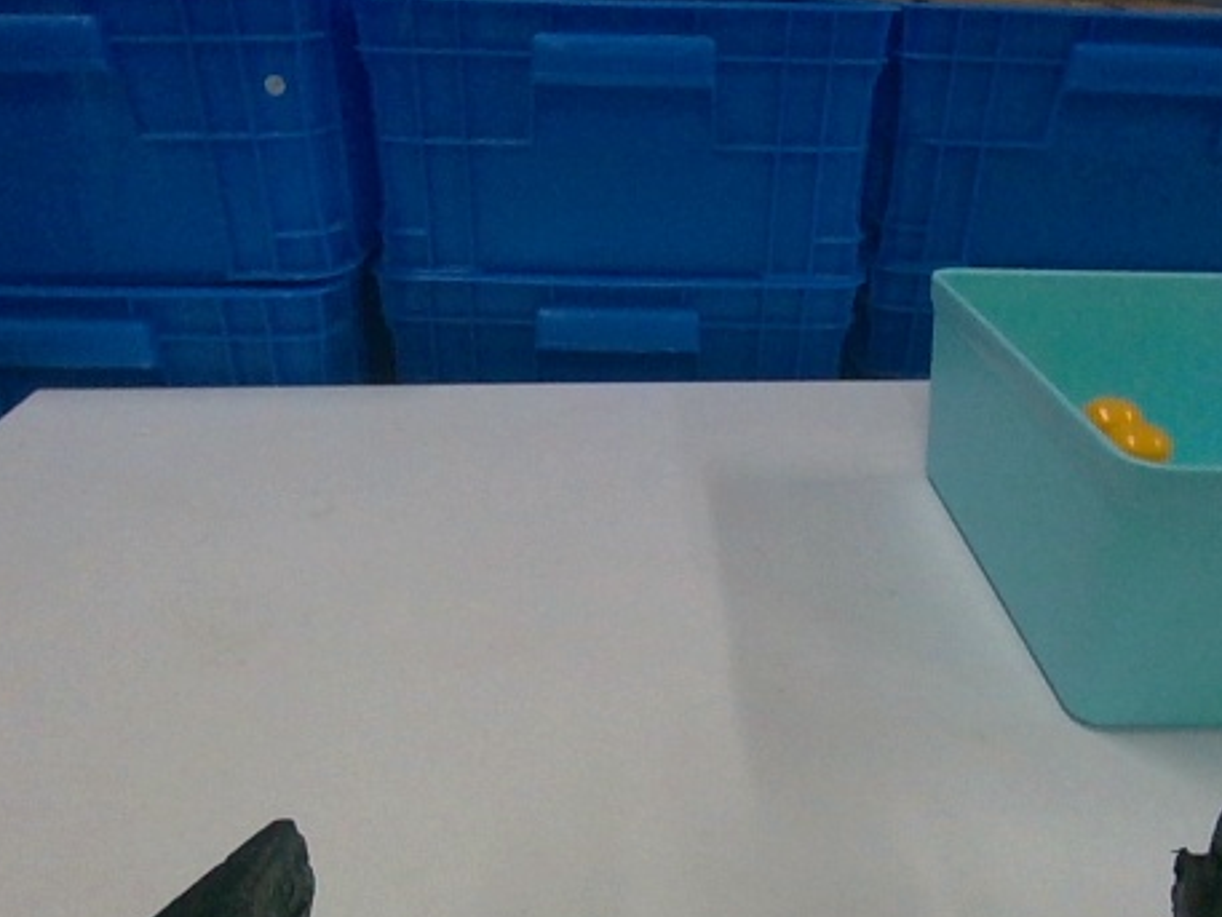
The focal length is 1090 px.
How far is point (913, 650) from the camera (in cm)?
41.1
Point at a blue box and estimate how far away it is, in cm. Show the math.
Pixel: (656, 124)
Endpoints: (376, 122), (868, 129)
Size in the image = sqrt((868 - 376)^2 + (129 - 122)^2) = 492 px
Real size: about 28.7 cm
Distance = focal length * real size / size in the image = 1090 * 28.7 / 492 = 63.6 cm
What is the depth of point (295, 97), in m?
0.584
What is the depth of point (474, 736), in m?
0.363
